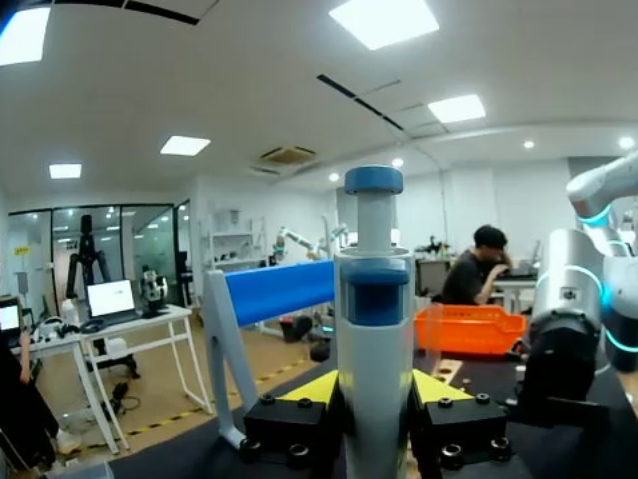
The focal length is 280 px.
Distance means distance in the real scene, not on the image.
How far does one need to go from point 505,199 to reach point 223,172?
5.252 m

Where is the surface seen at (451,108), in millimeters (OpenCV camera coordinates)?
(1456, -1574, 2792)

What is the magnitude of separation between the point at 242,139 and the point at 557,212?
541.2cm

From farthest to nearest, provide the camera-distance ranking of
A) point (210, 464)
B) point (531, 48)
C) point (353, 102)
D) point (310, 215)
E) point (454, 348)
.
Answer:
point (310, 215), point (353, 102), point (531, 48), point (454, 348), point (210, 464)

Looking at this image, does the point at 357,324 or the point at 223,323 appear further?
the point at 223,323

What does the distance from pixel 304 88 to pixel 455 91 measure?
5.117ft

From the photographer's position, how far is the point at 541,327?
228mm

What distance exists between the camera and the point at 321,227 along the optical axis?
21.862 feet

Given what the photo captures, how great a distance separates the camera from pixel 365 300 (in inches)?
3.21

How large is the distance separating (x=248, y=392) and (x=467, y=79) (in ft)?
9.882

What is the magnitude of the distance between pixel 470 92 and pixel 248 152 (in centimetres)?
315.7

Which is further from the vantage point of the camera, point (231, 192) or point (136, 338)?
point (231, 192)

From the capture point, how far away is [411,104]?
2871mm

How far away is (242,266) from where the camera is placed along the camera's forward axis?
16.616 feet

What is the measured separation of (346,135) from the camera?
380.1cm

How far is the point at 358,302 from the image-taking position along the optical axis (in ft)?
0.270

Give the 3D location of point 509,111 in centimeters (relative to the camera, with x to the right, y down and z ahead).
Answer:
(223.4, -168.3, 267.3)

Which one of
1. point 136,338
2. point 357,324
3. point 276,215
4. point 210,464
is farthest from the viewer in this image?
point 276,215

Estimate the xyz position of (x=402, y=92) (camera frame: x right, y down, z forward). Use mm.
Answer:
(798, -1570, 2610)

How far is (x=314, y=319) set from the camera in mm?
3531

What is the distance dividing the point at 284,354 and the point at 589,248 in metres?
2.896

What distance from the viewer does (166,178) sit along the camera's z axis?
4.652m

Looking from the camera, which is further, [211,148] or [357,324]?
[211,148]
